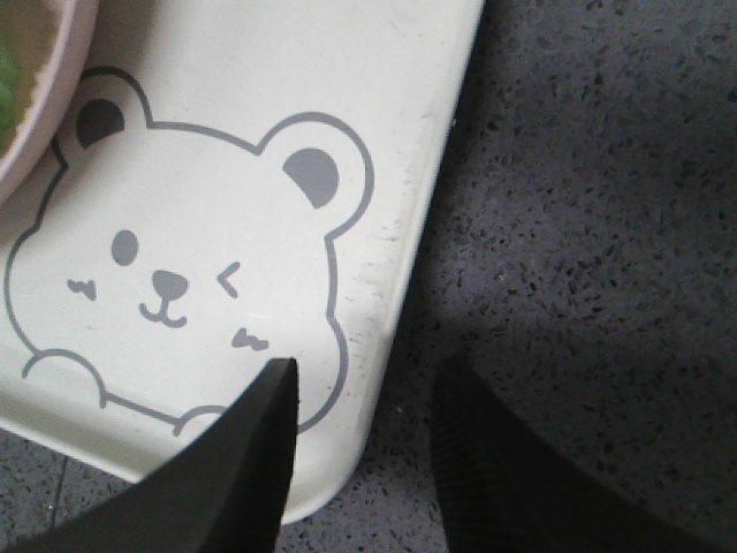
<question>What two moves in the plane perpendicular to the gripper's axis would put the TCP in line with the tray at 215,219 in cm? Format: JSON Count left and up as positive.</question>
<answer>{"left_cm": 4.4, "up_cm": 2.2}</answer>
<question>What forward distance along the tool axis separates the fingertips from the tray at 215,219 in cm? Format: JSON</question>
<answer>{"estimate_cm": 5.8}</answer>
